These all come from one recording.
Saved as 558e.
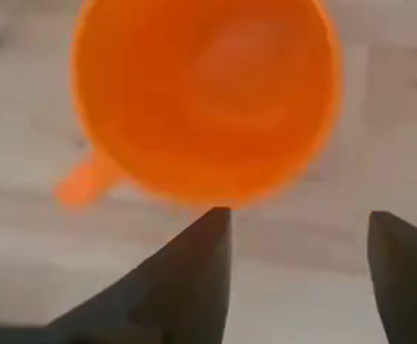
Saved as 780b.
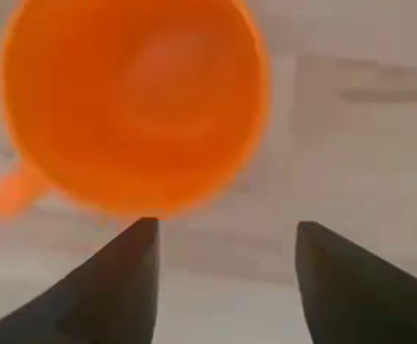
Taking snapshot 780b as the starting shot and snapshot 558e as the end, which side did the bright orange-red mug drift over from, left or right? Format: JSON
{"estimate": "left"}
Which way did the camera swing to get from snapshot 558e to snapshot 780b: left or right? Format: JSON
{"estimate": "right"}
